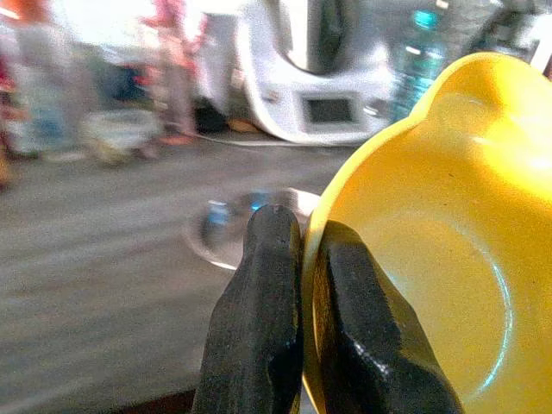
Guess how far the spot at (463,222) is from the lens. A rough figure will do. 6 inches
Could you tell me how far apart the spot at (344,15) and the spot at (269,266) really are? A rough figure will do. 26 inches
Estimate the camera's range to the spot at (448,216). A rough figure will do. 6 inches
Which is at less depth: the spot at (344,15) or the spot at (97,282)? The spot at (97,282)
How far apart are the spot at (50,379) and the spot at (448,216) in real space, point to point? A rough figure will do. 10 inches
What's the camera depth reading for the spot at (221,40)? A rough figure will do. 31 inches
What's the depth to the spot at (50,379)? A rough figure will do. 9 inches
